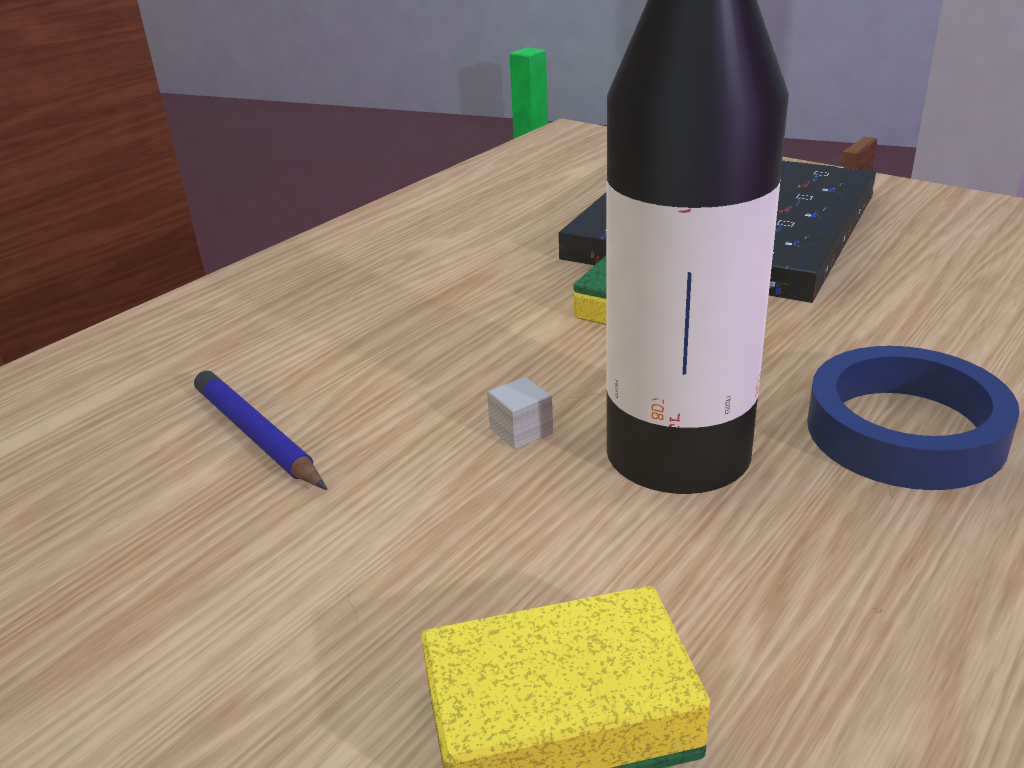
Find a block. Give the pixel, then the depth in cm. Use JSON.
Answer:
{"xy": [520, 412], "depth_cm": 49.5}

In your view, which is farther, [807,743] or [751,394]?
[751,394]

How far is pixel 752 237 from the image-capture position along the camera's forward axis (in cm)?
40.1

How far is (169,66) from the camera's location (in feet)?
13.94

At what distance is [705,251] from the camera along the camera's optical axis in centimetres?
39.7

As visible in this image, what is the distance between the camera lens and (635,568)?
424 millimetres

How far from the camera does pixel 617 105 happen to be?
15.30 inches

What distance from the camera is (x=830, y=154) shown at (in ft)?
10.37

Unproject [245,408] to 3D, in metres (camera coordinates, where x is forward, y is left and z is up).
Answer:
(0.528, 0.150, -0.014)

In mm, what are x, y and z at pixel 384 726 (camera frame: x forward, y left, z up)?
(358, 49, -130)

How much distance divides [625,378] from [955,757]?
0.20m

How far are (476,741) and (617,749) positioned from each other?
0.05 metres

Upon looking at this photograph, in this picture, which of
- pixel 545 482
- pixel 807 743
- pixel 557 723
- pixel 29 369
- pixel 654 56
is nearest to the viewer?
pixel 557 723

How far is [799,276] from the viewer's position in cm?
62.3

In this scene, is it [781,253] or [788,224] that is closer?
[781,253]

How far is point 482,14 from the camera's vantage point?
354.2 cm

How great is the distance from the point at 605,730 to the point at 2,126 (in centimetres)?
160.1

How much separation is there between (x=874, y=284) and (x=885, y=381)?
141 millimetres
